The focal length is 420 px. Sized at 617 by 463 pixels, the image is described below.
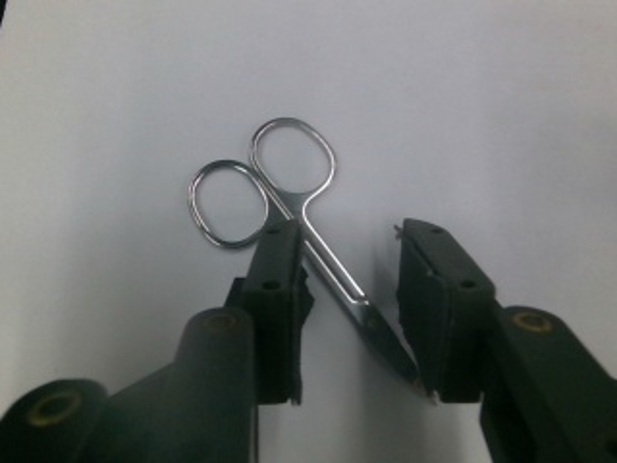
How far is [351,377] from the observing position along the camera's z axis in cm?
10.7

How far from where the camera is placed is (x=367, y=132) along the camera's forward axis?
0.392 ft

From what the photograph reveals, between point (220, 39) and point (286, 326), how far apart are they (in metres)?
0.096

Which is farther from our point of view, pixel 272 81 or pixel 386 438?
pixel 272 81

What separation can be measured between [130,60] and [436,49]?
9.2 cm

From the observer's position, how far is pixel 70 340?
0.363 feet

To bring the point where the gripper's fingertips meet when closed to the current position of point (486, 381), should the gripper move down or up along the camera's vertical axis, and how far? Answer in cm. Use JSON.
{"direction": "down", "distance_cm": 1.9}

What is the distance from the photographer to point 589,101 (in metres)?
0.119

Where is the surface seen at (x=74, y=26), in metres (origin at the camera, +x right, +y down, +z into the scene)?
(-0.072, -0.064, 0.130)

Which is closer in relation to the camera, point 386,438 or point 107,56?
point 386,438

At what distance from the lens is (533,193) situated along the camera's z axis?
0.114m

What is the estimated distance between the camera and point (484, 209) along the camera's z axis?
0.114 meters

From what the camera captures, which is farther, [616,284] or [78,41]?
[78,41]

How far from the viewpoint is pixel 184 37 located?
0.127 meters

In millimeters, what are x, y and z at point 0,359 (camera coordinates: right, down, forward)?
(-80, 34, 110)

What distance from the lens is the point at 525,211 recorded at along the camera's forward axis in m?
0.113

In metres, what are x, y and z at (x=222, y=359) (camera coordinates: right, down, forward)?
(-0.012, 0.018, 0.058)

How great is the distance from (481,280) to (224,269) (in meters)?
0.067

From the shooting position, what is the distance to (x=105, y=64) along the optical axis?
0.416 ft

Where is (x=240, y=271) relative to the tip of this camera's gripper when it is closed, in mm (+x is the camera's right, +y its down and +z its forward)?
(-29, 4, 1)

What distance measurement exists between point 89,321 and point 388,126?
98 mm

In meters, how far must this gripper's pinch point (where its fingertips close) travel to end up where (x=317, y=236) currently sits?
0.010

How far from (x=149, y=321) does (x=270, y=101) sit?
0.229ft

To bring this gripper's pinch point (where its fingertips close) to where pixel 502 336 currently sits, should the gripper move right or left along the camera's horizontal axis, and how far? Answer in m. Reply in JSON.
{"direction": "right", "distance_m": 0.019}

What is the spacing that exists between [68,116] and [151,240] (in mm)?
46
